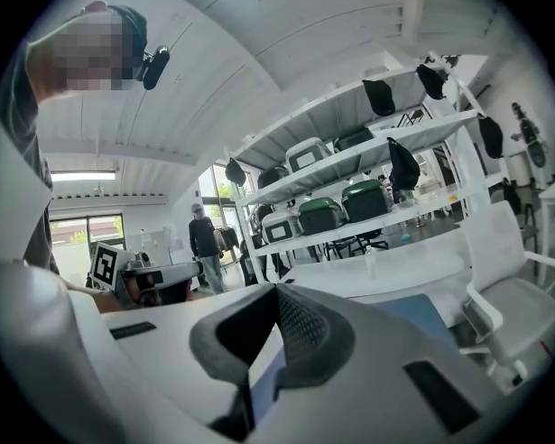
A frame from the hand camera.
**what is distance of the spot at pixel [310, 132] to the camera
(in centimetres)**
Approx. 106.7 centimetres

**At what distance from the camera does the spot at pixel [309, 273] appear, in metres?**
Approx. 1.202 metres

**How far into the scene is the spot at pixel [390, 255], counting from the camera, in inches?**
Approx. 37.2 inches

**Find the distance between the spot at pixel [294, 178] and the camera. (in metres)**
Approx. 0.841 metres

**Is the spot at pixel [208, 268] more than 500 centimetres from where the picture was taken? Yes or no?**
No

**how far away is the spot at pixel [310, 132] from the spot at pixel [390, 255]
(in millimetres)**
Approx. 1282 millimetres

